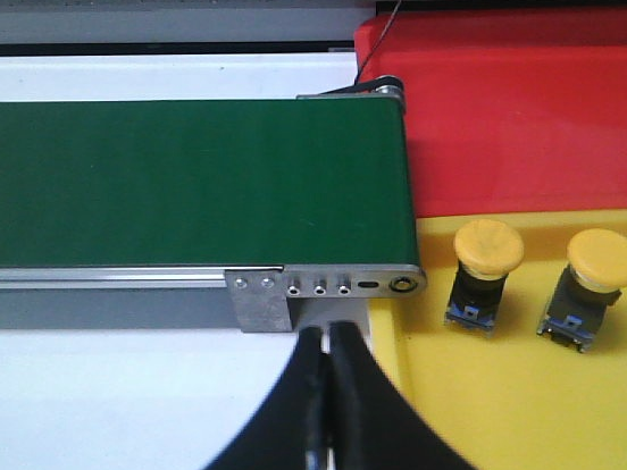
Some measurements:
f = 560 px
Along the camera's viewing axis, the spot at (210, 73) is 21.5 inches out.
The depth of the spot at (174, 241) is 13.0 inches.
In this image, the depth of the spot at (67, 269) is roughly 12.8 inches.
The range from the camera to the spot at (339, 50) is 22.2 inches.
